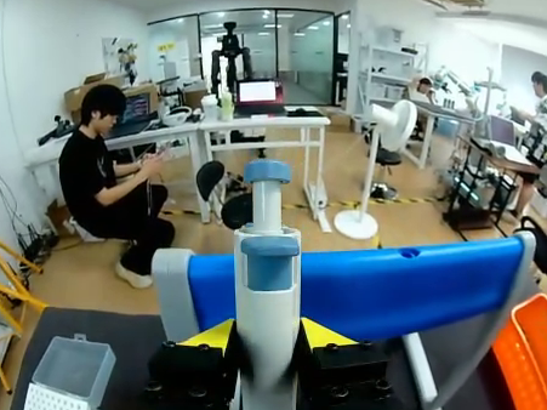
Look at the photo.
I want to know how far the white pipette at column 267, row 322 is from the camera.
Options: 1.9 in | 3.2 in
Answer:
3.2 in
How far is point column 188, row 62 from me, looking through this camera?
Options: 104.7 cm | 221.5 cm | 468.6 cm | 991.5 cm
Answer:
468.6 cm
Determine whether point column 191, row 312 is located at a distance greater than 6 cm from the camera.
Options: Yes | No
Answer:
Yes
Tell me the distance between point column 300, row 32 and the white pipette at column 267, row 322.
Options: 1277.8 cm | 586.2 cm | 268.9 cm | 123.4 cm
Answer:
586.2 cm
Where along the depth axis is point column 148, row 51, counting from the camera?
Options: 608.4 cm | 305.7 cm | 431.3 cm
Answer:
431.3 cm
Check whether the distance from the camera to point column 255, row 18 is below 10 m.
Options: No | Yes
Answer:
Yes
